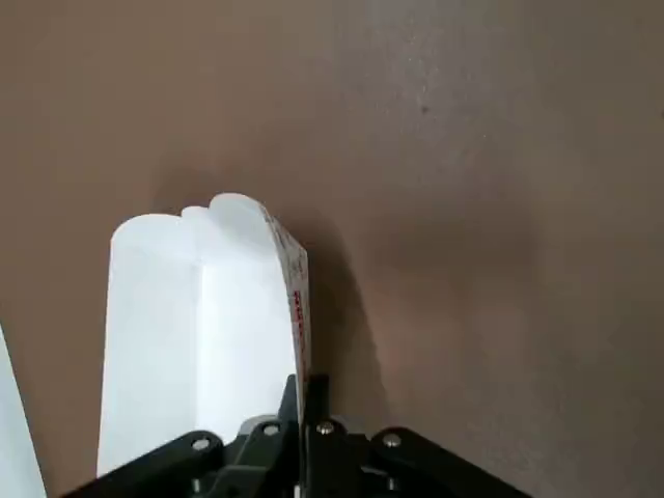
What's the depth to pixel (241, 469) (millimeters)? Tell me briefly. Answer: Approximately 85 mm.
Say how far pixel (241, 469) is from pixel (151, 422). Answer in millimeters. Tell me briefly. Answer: I'd say 120 mm.
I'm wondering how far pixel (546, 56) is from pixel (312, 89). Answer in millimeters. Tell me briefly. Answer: Straight line: 93 mm.
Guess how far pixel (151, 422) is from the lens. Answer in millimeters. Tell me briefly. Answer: Approximately 182 mm.
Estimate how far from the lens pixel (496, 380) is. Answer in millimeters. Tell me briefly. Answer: That's 166 mm.
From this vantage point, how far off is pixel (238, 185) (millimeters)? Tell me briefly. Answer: 197 mm, roughly.
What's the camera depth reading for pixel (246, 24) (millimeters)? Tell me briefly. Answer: It's about 186 mm away.
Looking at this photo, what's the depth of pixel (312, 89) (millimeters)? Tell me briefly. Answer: Pixel (312, 89) sits about 179 mm away.
